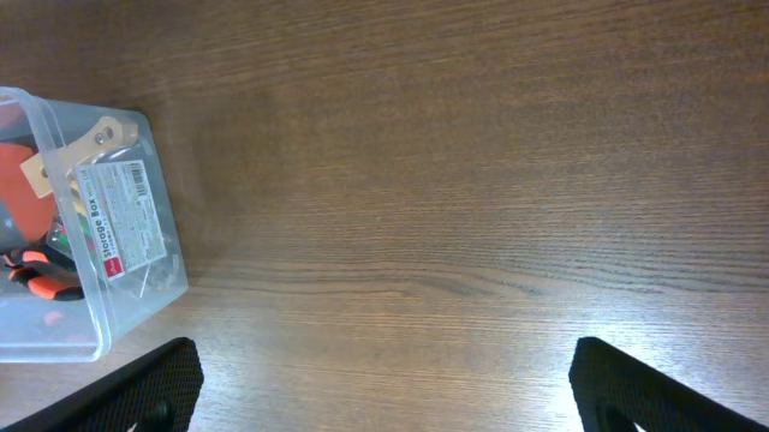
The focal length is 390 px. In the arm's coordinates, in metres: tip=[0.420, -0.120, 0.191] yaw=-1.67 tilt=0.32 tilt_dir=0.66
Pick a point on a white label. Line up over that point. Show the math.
White label: pixel (115, 193)
Spot straight below the gripper: (443, 209)
Gap right in the picture ≈ -0.231 m
Gap up in the picture ≈ 0.012 m
Picture right, in the arm's axes = (cos(yaw), sin(yaw)) = (cos(-1.67), sin(-1.67)) = (-0.099, -0.995)
Picture up, in the arm's axes = (-sin(yaw), cos(yaw)) = (0.995, -0.099)
Move = gap right × picture right + gap up × picture up = -0.231 × (-0.099, -0.995) + 0.012 × (0.995, -0.099) = (0.035, 0.229) m
New position = tip + move = (0.420, -0.120) + (0.035, 0.229) = (0.455, 0.109) m
Length of the move = √(0.035² + 0.229²) = 0.232 m
Lined up already (within 0.02 m)? 0.232 ≥ 0.02, so no
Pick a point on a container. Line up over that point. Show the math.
Container: pixel (91, 174)
Spot straight below the gripper: (443, 209)
Gap right in the picture ≈ -0.233 m
Gap up in the picture ≈ 0.027 m
Picture right, in the arm's axes = (cos(yaw), sin(yaw)) = (cos(-1.67), sin(-1.67)) = (-0.099, -0.995)
Picture up, in the arm's axes = (-sin(yaw), cos(yaw)) = (0.995, -0.099)
Move = gap right × picture right + gap up × picture up = -0.233 × (-0.099, -0.995) + 0.027 × (0.995, -0.099) = (0.050, 0.229) m
New position = tip + move = (0.420, -0.120) + (0.050, 0.229) = (0.470, 0.109) m
Length of the move = √(0.050² + 0.229²) = 0.234 m
Lined up already (within 0.02 m)? 0.234 ≥ 0.02, so no
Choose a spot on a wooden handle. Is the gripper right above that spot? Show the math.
Wooden handle: pixel (113, 133)
Spot straight below the gripper: (443, 209)
Gap right in the picture ≈ -0.243 m
Gap up in the picture ≈ 0.054 m
Picture right, in the arm's axes = (cos(yaw), sin(yaw)) = (cos(-1.67), sin(-1.67)) = (-0.099, -0.995)
Picture up, in the arm's axes = (-sin(yaw), cos(yaw)) = (0.995, -0.099)
Move = gap right × picture right + gap up × picture up = -0.243 × (-0.099, -0.995) + 0.054 × (0.995, -0.099) = (0.078, 0.236) m
New position = tip + move = (0.420, -0.120) + (0.078, 0.236) = (0.498, 0.116) m
Length of the move = √(0.078² + 0.236²) = 0.249 m
Lined up (within 0.02 m)? 0.249 ≥ 0.02, so no
